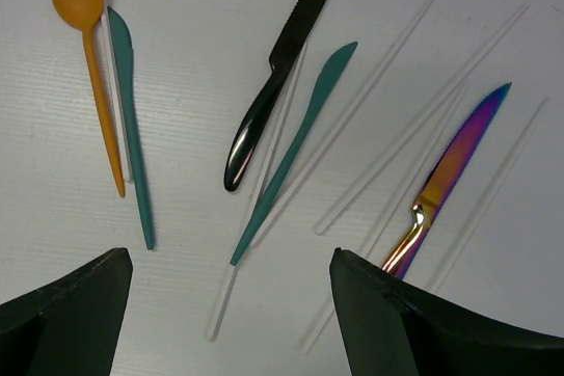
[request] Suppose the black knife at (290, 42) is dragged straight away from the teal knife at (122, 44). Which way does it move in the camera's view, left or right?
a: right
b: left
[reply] a
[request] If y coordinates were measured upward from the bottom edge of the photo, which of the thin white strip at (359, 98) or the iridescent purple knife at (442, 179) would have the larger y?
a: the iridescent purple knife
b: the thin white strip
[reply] b
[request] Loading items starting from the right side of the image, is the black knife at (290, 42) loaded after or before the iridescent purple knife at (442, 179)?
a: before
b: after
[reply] b
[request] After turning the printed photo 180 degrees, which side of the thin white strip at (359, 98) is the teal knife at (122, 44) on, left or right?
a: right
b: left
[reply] a
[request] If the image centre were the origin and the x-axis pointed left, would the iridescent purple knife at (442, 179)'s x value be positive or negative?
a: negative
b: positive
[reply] a
